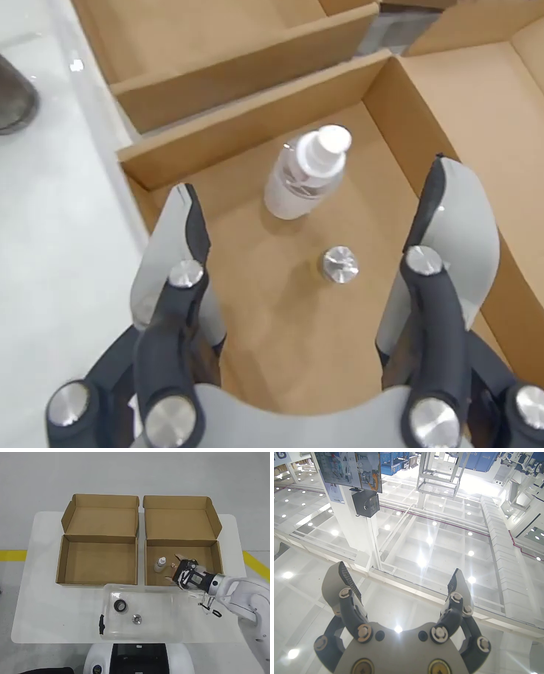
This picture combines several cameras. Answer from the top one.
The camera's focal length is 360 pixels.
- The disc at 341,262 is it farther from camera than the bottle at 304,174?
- yes
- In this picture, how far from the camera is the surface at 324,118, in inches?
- 11.9 inches.
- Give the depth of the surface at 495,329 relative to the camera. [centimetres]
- Around 28.7 centimetres.
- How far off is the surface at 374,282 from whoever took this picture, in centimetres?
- 28.9 centimetres, roughly.
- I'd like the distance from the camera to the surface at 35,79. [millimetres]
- 289 millimetres or so.
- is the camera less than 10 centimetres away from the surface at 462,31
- no
